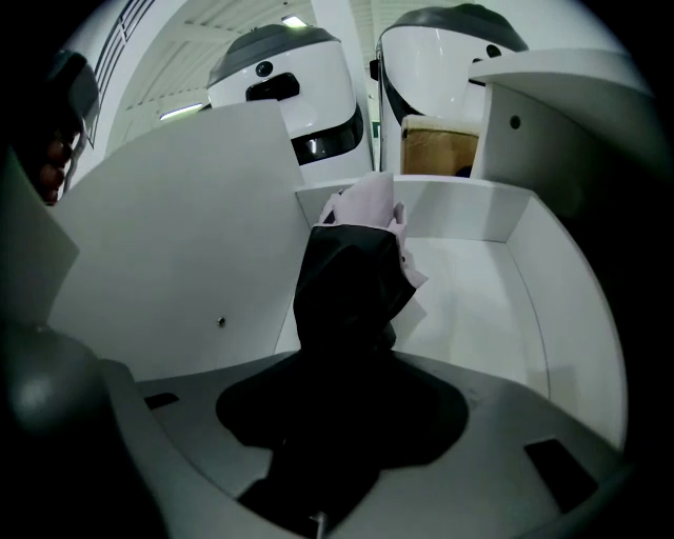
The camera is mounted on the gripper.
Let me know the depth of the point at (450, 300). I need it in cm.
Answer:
16
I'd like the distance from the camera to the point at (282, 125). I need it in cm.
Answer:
15
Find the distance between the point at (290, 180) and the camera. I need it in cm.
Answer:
17
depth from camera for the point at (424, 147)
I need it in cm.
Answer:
22
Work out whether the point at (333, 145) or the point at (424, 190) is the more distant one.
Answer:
point at (333, 145)
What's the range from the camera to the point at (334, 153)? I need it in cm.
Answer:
51
